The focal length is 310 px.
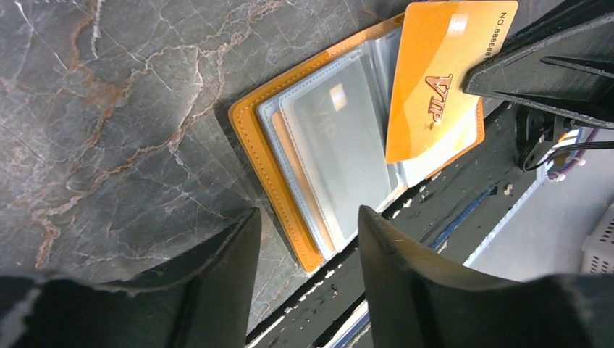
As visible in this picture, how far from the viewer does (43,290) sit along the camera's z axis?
0.032 meters

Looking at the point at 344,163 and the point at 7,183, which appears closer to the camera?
the point at 7,183

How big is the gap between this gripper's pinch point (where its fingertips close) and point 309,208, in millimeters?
7

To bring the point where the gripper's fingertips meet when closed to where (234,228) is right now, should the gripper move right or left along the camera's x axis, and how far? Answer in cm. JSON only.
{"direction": "left", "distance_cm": 2.7}

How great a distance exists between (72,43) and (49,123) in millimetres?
26

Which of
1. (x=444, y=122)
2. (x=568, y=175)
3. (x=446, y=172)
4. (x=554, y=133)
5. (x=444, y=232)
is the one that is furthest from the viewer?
(x=568, y=175)

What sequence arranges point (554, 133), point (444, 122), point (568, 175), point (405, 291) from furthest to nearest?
1. point (568, 175)
2. point (554, 133)
3. point (444, 122)
4. point (405, 291)

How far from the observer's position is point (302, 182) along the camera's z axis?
149mm

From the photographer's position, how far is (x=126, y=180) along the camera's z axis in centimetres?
11.7

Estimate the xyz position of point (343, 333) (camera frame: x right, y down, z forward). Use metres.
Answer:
(0.022, 0.111, 0.218)

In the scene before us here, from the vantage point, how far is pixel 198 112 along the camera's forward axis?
0.124 metres

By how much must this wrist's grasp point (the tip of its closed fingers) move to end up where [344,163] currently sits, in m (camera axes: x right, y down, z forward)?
(0.018, -0.024, 0.011)

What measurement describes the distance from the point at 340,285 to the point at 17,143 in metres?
0.175

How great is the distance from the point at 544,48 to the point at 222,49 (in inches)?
5.88

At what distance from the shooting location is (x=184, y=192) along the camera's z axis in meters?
0.130

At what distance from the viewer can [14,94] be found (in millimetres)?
93

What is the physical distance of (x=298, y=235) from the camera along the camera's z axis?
163 mm

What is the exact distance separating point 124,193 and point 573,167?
18.43 inches

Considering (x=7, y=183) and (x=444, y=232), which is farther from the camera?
(x=444, y=232)

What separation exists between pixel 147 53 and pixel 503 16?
0.155 m

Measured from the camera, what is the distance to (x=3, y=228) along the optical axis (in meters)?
0.100

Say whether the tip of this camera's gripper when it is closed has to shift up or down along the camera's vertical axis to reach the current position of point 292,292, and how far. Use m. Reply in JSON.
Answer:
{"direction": "down", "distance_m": 0.050}

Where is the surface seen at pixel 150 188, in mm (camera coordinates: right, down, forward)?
(-63, 5, 122)

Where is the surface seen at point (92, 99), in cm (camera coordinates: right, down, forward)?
(-7.4, -2.5, 10.4)

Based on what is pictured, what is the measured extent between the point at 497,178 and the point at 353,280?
174 mm

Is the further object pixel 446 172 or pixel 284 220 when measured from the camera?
pixel 446 172

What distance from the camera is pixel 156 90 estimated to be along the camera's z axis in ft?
0.374
